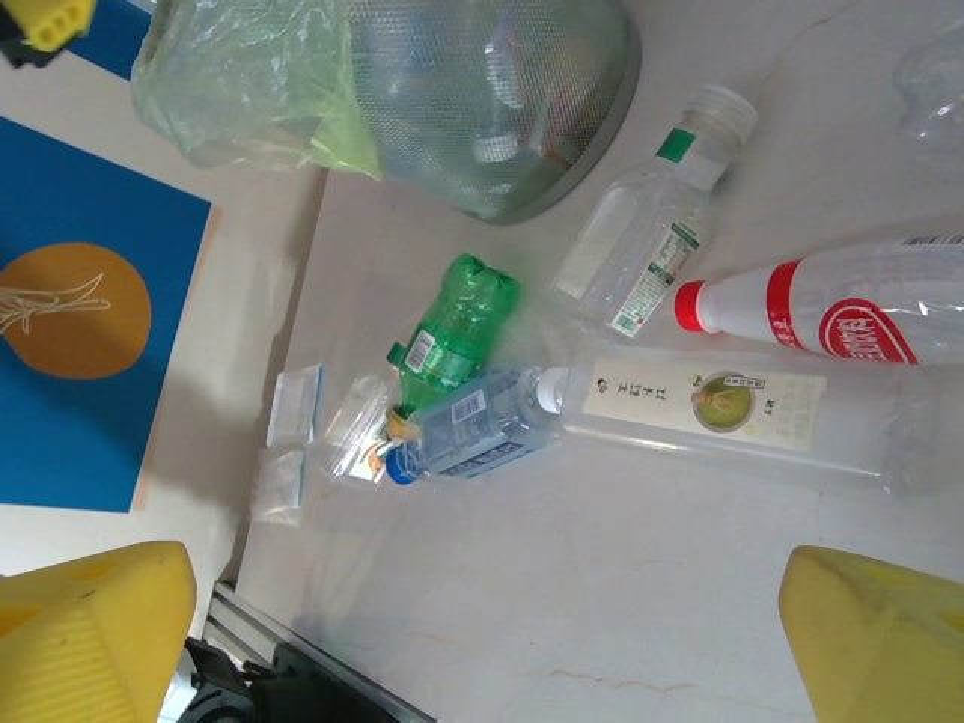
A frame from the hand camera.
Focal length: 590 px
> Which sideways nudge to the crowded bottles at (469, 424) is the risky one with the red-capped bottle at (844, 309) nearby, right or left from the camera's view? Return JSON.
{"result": "right"}
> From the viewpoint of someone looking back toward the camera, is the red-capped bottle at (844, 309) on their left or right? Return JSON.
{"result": "left"}
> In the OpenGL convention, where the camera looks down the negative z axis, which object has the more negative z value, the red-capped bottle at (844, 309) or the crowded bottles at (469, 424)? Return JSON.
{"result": "the crowded bottles"}
